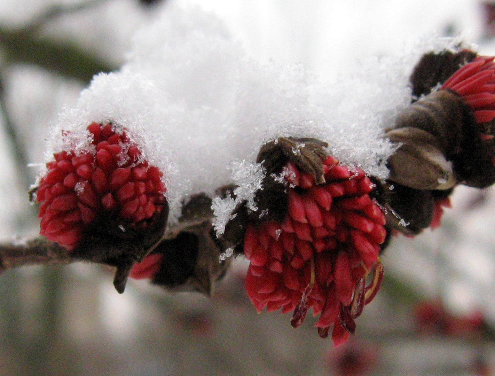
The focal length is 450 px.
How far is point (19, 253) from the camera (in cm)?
4.3
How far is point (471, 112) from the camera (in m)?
0.039
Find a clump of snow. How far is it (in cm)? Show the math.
Position in the image: (233, 107)
Edges: (61, 116), (409, 101)
Apparent size = √((409 − 61)² + (116 − 101)²) = 348 px
Actual size ≈ 3.3 cm
Depth = focal length × actual size / apparent size = 450 × 3.3 / 348 = 4.3 cm
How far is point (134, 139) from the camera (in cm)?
3.6
